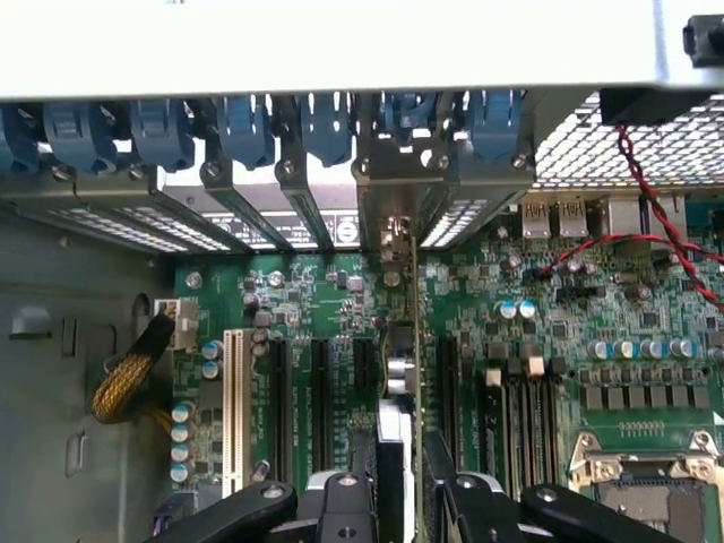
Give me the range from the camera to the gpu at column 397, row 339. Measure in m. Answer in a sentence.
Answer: In this image, the depth of the gpu at column 397, row 339 is roughly 0.164 metres.
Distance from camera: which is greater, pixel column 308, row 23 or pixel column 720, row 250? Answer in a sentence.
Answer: Of pixel column 308, row 23 and pixel column 720, row 250, the camera is farther from pixel column 720, row 250.
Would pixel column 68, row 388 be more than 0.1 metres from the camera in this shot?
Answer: yep
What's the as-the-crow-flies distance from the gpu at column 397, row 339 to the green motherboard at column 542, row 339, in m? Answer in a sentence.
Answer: A string stretched from the gpu at column 397, row 339 to the green motherboard at column 542, row 339 would measure 0.096 metres.
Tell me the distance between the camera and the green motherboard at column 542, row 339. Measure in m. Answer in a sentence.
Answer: The estimated depth of the green motherboard at column 542, row 339 from the camera is 0.221 metres.
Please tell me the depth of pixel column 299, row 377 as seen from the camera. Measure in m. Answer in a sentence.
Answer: Measured from the camera, pixel column 299, row 377 is 0.220 metres away.
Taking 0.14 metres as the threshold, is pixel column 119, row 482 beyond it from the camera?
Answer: yep
